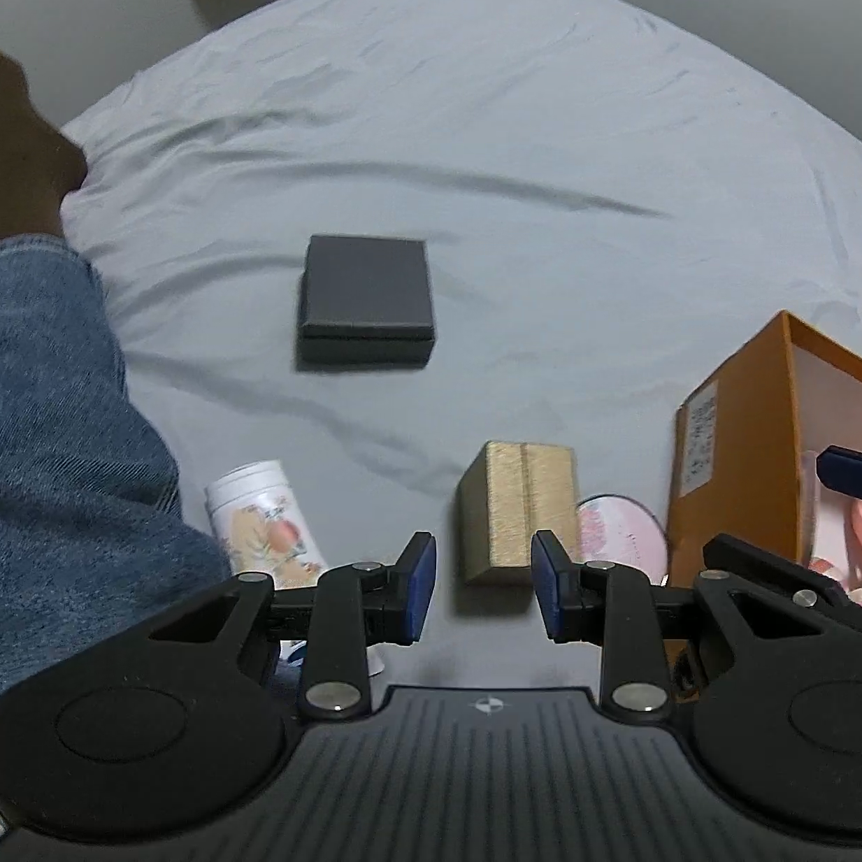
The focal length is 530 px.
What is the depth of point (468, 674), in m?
0.211
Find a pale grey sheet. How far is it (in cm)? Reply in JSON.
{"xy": [554, 128], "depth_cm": 38.6}
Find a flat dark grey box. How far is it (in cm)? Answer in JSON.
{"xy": [367, 300], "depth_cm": 24.1}
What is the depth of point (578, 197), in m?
0.357
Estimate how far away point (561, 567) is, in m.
0.101
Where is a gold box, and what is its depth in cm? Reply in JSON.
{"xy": [519, 509], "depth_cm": 19.8}
